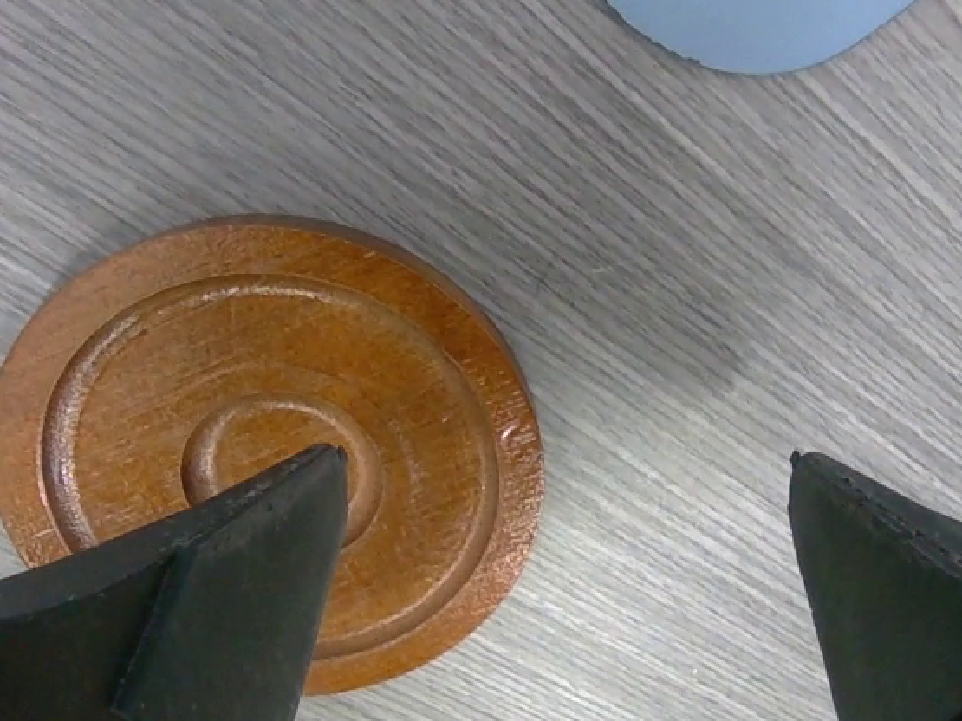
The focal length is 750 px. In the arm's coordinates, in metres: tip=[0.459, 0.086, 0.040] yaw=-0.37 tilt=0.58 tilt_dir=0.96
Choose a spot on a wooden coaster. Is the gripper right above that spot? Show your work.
Wooden coaster: at (259, 337)
Going straight down, the gripper lands at: (553, 426)
Offset right in the image ≈ -0.058 m
Offset up in the image ≈ 0.026 m
Image right, in the arm's axes = (cos(yaw), sin(yaw)) = (cos(-0.37), sin(-0.37)) = (0.932, -0.362)
Image up, in the arm's axes = (-sin(yaw), cos(yaw)) = (0.362, 0.932)
Move = offset right × image right + offset up × image up = -0.058 × (0.932, -0.362) + 0.026 × (0.362, 0.932) = (-0.045, 0.045) m
New position = tip + move = (0.459, 0.086) + (-0.045, 0.045) = (0.414, 0.131) m
Distance to move = √((-0.045)² + 0.045²) = 0.064 m
Lined up (within 0.02 m)? 0.064 ≥ 0.02, so no
